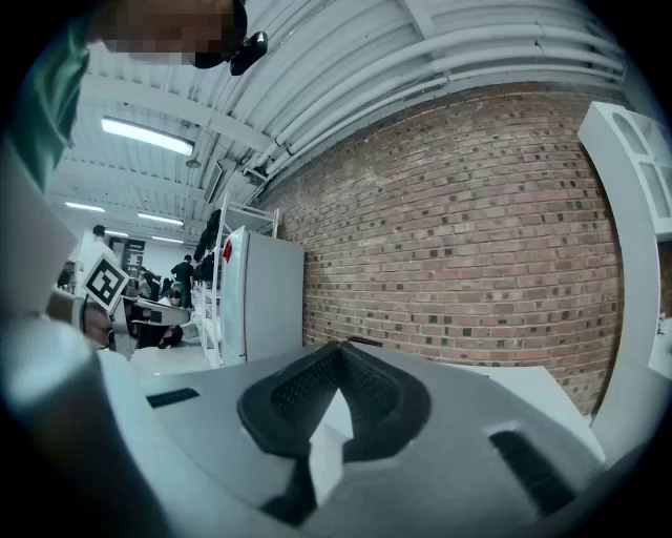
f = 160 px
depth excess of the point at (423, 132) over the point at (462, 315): 174 mm
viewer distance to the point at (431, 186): 806 mm
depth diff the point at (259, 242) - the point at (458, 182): 340 mm
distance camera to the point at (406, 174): 905 mm
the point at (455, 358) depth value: 639 mm
